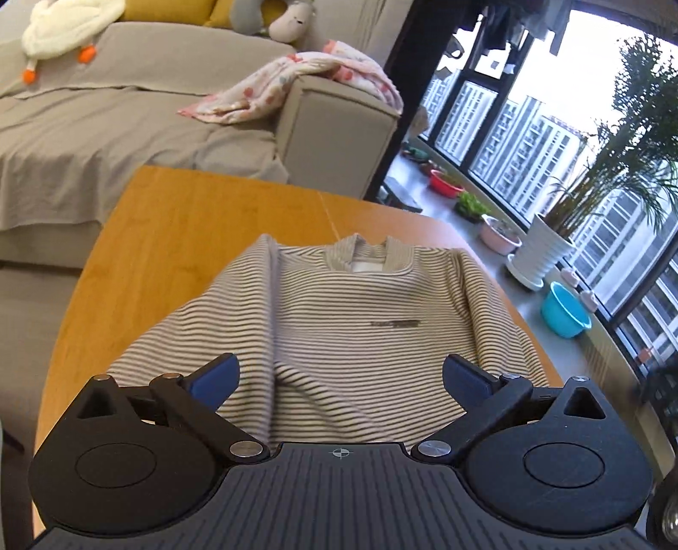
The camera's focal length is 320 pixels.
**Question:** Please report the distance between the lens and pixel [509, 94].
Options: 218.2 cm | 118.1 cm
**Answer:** 218.2 cm

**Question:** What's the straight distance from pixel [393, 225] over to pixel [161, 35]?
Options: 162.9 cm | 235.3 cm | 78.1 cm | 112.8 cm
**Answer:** 112.8 cm

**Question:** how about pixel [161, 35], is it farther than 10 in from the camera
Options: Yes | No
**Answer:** Yes

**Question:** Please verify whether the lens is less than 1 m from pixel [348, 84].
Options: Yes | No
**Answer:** Yes

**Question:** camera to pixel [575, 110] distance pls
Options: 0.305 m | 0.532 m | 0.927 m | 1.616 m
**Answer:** 1.616 m

